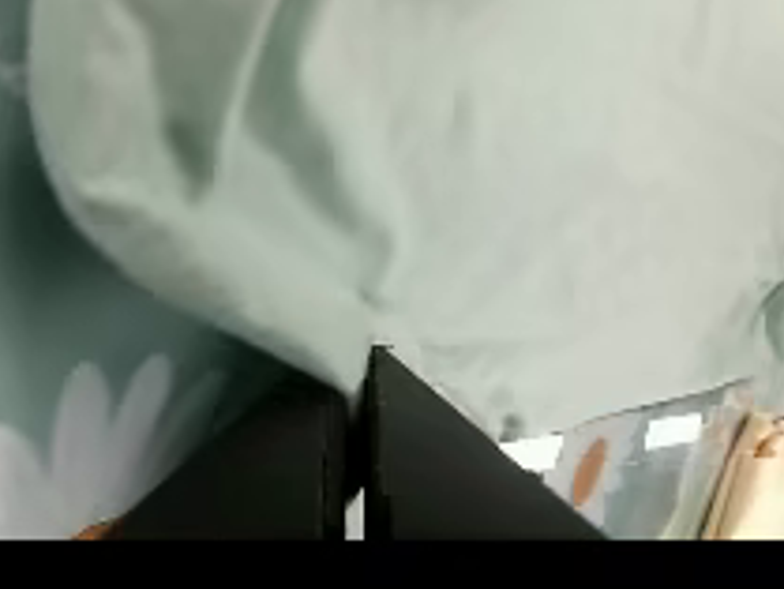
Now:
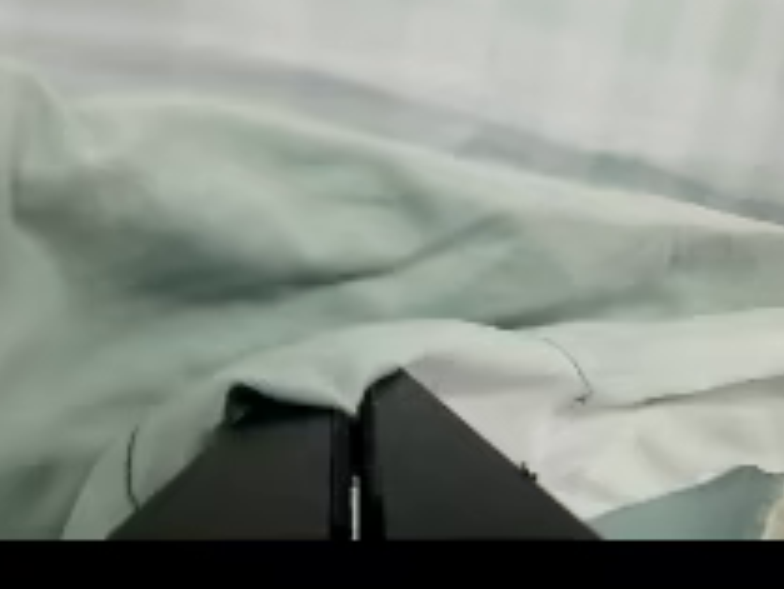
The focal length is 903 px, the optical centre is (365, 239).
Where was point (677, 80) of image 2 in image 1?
out of view
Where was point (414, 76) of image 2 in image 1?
out of view
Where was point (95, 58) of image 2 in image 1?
out of view
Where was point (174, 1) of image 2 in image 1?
out of view
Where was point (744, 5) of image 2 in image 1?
out of view
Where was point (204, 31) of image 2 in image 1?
out of view
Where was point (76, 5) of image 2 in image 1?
out of view
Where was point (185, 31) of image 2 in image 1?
out of view
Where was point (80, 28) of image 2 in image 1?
out of view
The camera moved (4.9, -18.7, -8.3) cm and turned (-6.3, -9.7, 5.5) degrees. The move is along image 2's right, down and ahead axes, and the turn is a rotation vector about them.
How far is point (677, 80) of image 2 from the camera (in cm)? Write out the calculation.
In image 1: out of view, so can't triangulate
Depth by eye: about 38.1 cm
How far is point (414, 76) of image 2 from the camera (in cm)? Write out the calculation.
In image 1: out of view, so can't triangulate
Depth by eye: about 28.0 cm
